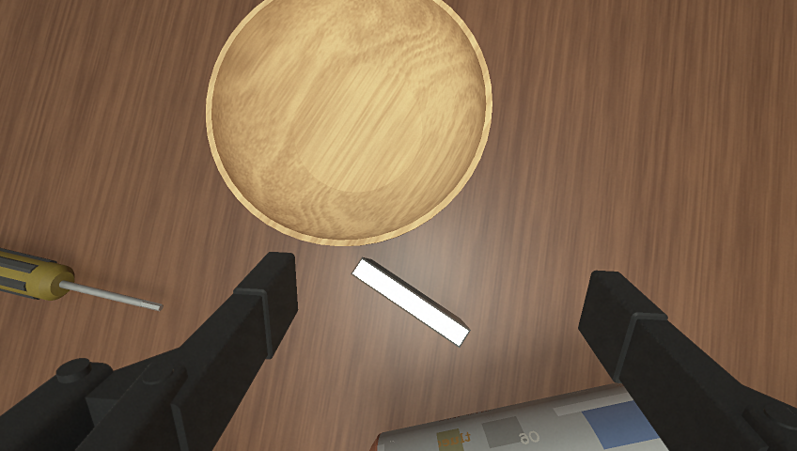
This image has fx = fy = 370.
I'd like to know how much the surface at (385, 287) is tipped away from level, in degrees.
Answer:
0
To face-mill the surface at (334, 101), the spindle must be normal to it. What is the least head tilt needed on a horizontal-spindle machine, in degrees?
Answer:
90
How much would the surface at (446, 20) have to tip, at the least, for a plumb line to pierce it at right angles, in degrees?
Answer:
82
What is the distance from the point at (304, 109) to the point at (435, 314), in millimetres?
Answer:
131
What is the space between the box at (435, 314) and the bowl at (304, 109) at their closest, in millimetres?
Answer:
5
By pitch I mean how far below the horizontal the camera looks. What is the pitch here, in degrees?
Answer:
83
